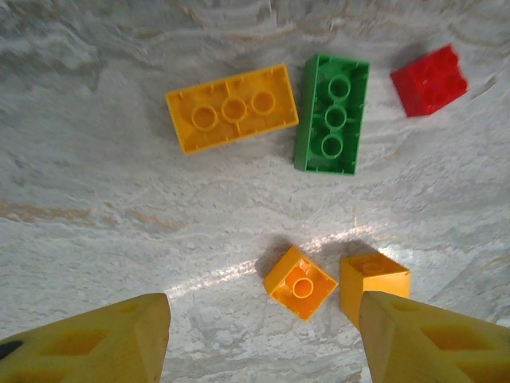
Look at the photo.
**Judging by the photo, are the gripper fingertips left of the green brick at [333, 85] or right of it?
(A) left
(B) right**
A

**Given that the red lego at [433, 81] won't move, must the green brick at [333, 85] go left or right to reach it?
(A) right
(B) left**
A

